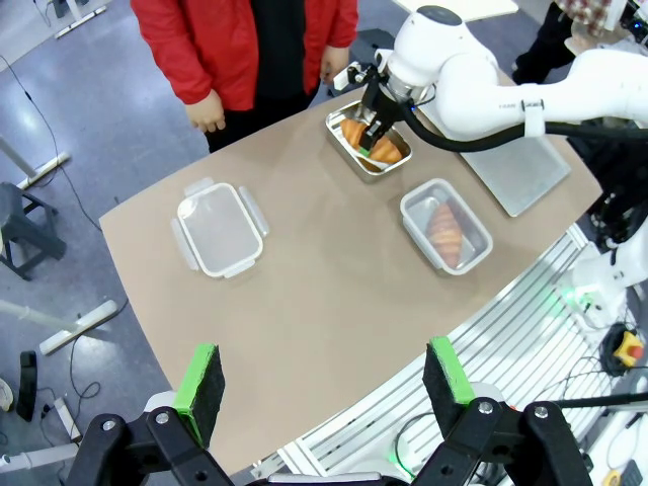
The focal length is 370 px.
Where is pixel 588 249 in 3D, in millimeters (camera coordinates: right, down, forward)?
(817, 3, 928)

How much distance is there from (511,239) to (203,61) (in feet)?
2.60

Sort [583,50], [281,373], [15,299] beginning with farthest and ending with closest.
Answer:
1. [15,299]
2. [583,50]
3. [281,373]

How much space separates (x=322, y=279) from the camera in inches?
27.69

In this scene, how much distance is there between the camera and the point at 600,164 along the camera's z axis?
1.89m

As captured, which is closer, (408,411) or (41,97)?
(408,411)

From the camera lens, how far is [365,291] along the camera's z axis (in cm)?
70.3

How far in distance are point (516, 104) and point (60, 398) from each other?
1.94m

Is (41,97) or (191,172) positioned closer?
(191,172)

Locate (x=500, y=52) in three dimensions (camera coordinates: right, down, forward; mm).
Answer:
(1374, -1527, 2341)

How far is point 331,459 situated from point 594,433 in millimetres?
749

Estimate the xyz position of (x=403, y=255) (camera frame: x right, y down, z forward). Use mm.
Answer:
(162, 14, 735)

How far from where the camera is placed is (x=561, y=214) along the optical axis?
2.657ft

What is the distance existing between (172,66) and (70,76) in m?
2.19

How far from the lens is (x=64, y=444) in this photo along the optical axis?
1241 millimetres

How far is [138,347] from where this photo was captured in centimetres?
145.4

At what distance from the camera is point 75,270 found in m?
1.54

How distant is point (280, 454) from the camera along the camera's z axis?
0.71 m

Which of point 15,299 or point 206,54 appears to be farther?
point 15,299

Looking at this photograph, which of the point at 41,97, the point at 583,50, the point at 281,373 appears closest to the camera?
the point at 281,373

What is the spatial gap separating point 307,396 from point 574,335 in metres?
0.77

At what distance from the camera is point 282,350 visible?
0.65 metres

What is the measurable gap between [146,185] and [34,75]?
5.495 ft
